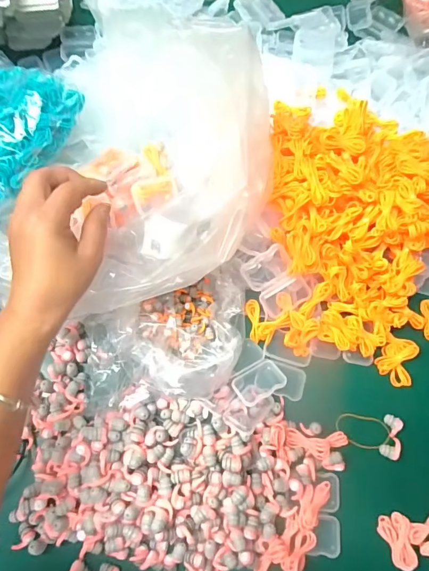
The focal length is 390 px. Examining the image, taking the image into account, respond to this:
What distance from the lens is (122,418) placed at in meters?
0.406

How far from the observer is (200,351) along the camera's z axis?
0.431 m

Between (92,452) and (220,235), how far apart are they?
0.253 m

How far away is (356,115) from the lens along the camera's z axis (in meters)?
0.455

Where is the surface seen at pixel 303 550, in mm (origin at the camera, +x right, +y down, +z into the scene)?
(88, 262, 383)

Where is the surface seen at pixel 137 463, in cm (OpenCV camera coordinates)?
(-7.6, 17.4, 38.0)

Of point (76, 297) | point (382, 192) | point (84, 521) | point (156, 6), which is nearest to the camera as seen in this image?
point (76, 297)

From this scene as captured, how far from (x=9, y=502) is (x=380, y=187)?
20.38 inches

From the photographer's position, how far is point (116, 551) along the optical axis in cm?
38.5

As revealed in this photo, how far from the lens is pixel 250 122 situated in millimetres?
358

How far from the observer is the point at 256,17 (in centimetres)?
61.5

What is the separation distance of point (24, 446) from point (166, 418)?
0.161 meters

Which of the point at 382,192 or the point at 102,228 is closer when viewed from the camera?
the point at 102,228

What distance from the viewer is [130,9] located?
451mm

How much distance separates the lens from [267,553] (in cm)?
37.7

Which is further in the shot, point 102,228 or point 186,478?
point 186,478

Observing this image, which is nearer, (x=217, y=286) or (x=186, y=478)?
(x=186, y=478)

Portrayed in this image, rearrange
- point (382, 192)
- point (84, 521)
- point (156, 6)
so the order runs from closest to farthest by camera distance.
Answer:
point (84, 521), point (382, 192), point (156, 6)

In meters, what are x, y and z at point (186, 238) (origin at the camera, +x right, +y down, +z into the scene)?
(-0.026, -0.044, 0.359)

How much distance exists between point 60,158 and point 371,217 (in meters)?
0.376

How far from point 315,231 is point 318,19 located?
39.1cm

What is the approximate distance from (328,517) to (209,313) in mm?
247

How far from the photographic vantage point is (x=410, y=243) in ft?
1.427
